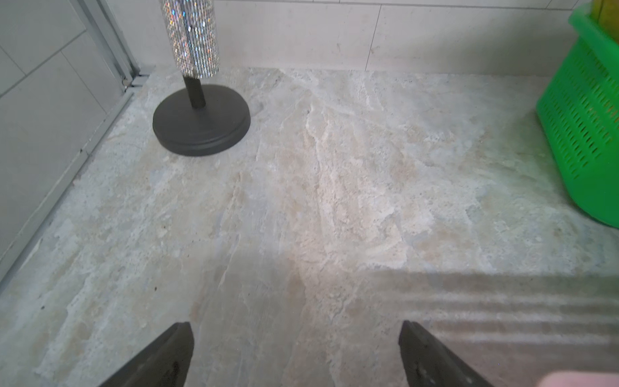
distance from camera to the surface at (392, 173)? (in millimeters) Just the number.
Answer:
239
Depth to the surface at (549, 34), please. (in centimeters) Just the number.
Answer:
36.2
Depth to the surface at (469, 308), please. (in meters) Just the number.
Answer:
0.168
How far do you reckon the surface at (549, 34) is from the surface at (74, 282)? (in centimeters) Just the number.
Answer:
63.9
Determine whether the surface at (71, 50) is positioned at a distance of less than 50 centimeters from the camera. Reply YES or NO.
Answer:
YES
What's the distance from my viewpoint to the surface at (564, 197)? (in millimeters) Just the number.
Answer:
234
